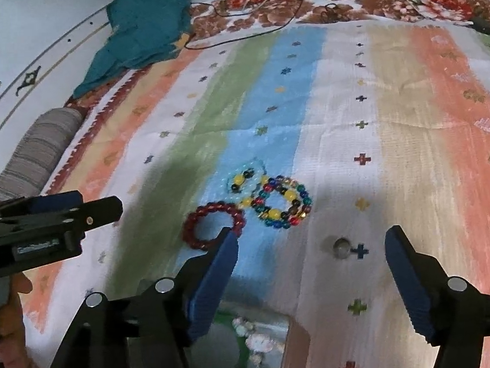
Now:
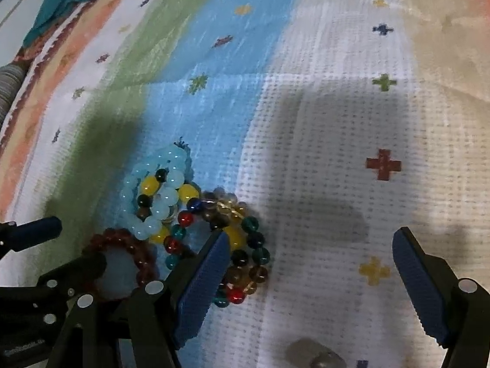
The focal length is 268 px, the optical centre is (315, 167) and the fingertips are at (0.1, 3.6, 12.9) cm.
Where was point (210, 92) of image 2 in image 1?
[270, 135]
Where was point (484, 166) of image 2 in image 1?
[414, 154]
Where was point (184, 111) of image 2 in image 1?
[255, 145]
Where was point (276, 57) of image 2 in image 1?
[306, 116]
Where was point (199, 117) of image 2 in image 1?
[266, 147]
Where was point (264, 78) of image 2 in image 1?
[300, 127]
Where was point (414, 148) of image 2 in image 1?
[376, 151]
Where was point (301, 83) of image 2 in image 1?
[321, 128]
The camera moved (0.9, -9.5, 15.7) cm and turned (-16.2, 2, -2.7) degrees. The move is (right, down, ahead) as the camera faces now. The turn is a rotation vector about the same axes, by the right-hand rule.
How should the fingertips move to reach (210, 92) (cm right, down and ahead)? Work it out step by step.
Match in image 1: (270, 135)
Lens distortion: too large to triangulate
Depth ≈ 18.8 cm
Right of the camera ≈ -8.1 cm
Down from the camera ≈ -5.7 cm
Offset = (right, down, depth) − fingertips = (-8.1, -5.7, 18.8) − (0.1, 3.6, 12.9) = (-8.2, -9.3, 5.9) cm
Between the fingers? no
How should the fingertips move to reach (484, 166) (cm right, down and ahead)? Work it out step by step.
Match in image 1: (414, 154)
Lens distortion: noticeable, but triangulation still works here
With the camera's turn undone = (414, 154) rotated by (16.2, -2, 2.7) degrees = (411, 80)
Disparity in y = 80 − 166 = -86 px
Pixels from centre = 80 − 167 = -87 px
Depth = (focal length × move down − pixels from centre × move ahead) / disparity = (268 × (-9.5) − (-87) × 15.7) / (-86) = (-2546 − (-1365.9)) / (-86) = -1180.1 / (-86) = 13.7 cm
Right of the camera ≈ 10.0 cm
Down from the camera ≈ -0.1 cm
Offset = (right, down, depth) − fingertips = (10.0, -0.1, 13.7) − (0.1, 3.6, 12.9) = (9.9, -3.7, 0.8) cm
Between the fingers? no
